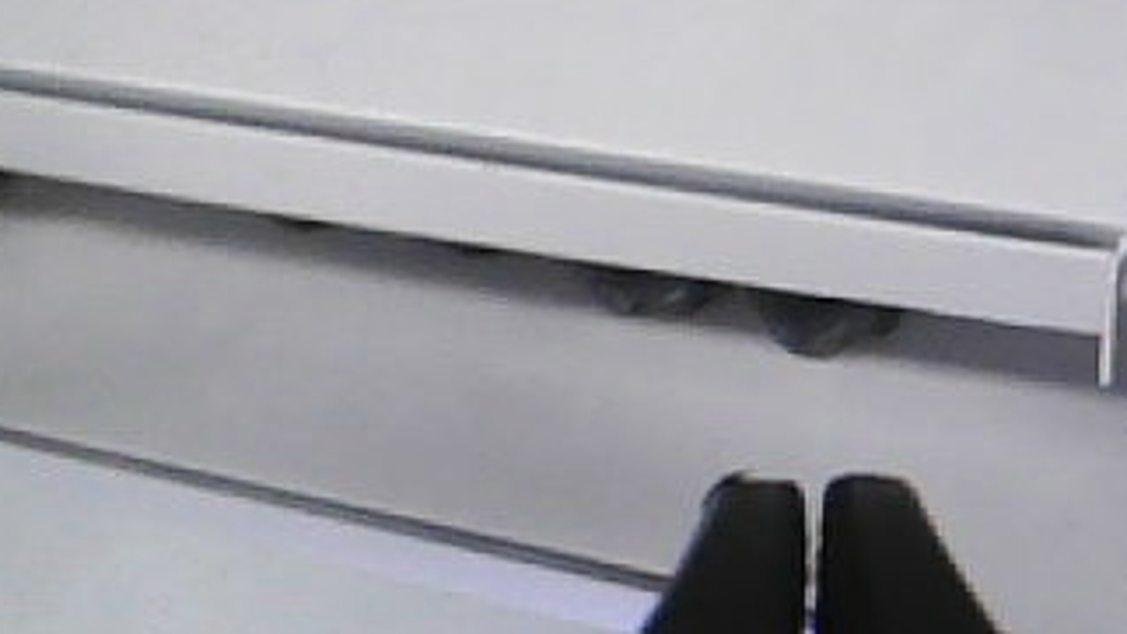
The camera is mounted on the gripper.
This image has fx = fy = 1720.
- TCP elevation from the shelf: 0.22 meters.
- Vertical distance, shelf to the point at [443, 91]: 0.00 meters.
